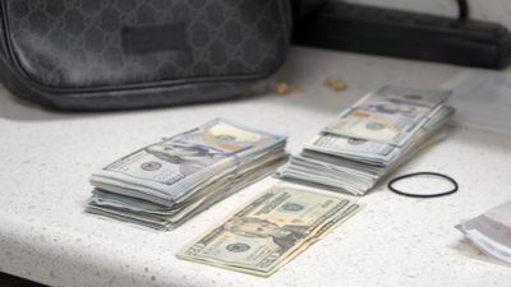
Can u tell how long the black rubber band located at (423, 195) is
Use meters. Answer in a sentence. The actual length of the black rubber band located at (423, 195) is close to 0.051 meters.
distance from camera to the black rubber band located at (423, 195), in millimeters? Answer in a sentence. The range from the camera to the black rubber band located at (423, 195) is 1133 millimeters.
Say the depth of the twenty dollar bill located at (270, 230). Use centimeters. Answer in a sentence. The estimated depth of the twenty dollar bill located at (270, 230) from the camera is 107.2 centimeters.
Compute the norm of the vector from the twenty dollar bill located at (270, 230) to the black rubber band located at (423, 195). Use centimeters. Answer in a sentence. The distance of the twenty dollar bill located at (270, 230) from the black rubber band located at (423, 195) is about 12.7 centimeters.
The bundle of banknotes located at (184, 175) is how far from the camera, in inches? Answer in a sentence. From the viewpoint of this photo, the bundle of banknotes located at (184, 175) is 43.6 inches away.
